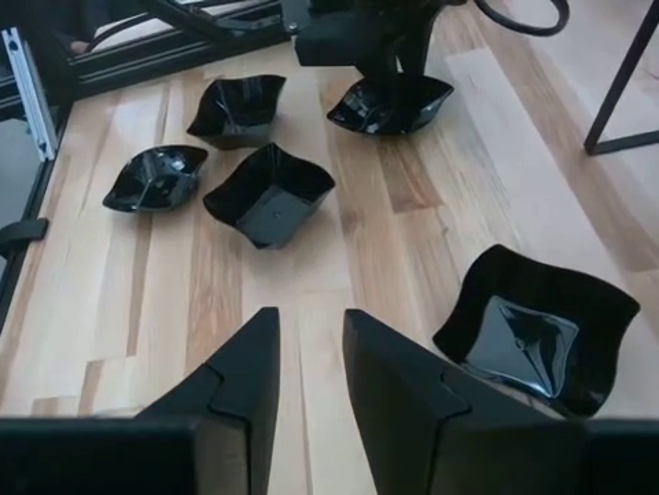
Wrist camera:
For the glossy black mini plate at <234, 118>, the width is 3 in.
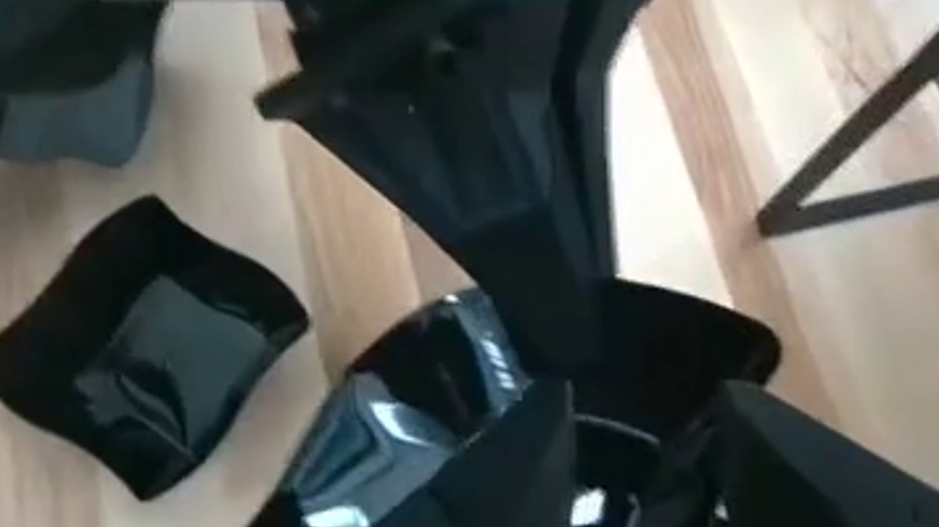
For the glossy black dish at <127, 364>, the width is 3 in.
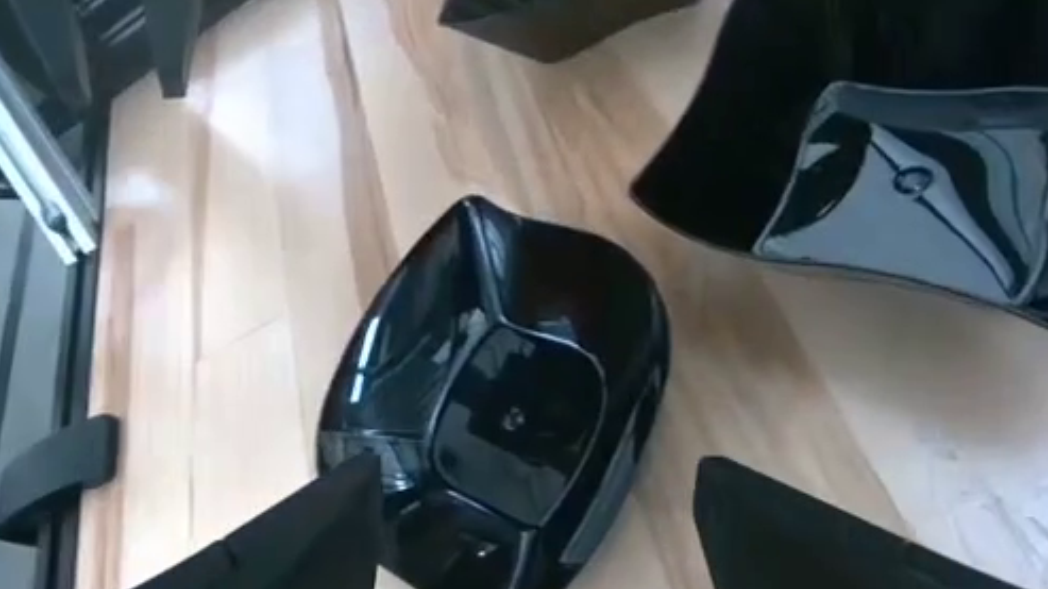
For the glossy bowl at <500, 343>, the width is 3 in.
